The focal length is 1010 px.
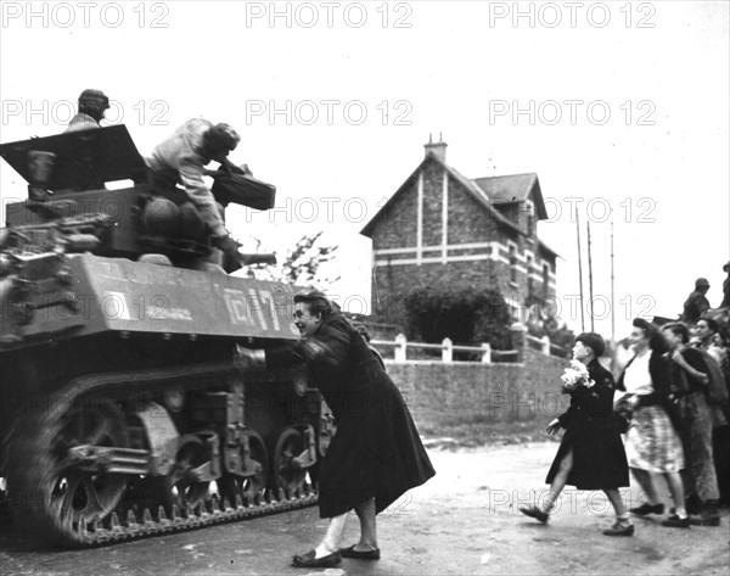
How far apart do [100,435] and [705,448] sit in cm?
491

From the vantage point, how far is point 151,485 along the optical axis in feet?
25.6

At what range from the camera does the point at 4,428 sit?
7.30m

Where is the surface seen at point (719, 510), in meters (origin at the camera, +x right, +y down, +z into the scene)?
(3.16, 1.99, 9.05)

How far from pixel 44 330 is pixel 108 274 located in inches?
23.1

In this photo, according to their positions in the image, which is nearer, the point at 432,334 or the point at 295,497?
the point at 295,497

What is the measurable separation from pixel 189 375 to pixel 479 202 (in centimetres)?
3089

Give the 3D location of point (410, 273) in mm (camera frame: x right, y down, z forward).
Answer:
(1714, -549, 38125)

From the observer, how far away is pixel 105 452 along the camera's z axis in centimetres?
696

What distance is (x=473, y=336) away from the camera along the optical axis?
34.4m

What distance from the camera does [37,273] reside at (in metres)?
6.72

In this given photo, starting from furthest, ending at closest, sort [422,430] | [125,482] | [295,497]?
[422,430]
[295,497]
[125,482]

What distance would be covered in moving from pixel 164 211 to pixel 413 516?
10.7 ft

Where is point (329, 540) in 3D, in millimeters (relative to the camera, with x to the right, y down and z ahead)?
(-214, 1499, 6039)

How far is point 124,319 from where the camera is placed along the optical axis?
6.82 m

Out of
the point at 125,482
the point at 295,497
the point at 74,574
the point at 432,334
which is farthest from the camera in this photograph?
the point at 432,334

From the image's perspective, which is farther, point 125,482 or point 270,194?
point 270,194

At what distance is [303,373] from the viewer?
937 cm

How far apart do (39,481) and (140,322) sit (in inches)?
48.9

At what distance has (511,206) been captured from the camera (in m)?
40.6

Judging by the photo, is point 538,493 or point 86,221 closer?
point 86,221

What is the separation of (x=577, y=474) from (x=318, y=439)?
2.82 m

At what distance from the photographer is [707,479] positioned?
838 cm
